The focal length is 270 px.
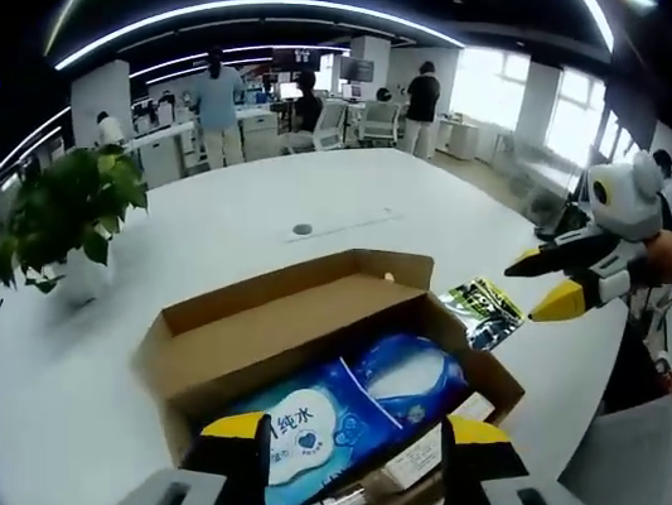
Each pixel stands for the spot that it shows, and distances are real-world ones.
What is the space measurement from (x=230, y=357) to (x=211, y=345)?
50 millimetres

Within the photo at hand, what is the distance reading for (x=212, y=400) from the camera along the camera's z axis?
191 mm

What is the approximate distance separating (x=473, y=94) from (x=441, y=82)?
68.4 cm

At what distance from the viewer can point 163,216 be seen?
61.9 cm

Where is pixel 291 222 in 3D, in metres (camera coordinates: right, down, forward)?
(-0.095, -0.065, 0.565)

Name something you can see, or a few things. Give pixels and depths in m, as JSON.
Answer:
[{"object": "paper slips", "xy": [417, 456], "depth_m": 0.154}, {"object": "shoe box", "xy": [318, 304], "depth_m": 0.310}]

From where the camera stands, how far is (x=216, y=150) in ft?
7.835

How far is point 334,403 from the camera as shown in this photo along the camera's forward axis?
21.4 centimetres

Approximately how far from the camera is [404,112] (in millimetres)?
3096

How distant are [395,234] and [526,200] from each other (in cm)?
194.8

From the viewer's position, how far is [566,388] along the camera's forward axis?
0.800 feet

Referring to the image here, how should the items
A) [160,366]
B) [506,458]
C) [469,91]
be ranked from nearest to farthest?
1. [506,458]
2. [160,366]
3. [469,91]

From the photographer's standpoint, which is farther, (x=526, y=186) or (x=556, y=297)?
(x=526, y=186)

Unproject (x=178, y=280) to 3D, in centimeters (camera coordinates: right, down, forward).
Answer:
(-28.2, 3.9, 41.3)

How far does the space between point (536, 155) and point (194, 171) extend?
16.222 ft

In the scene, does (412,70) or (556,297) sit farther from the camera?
(412,70)

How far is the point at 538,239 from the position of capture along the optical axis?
60.7cm

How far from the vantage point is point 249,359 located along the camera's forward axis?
207 mm
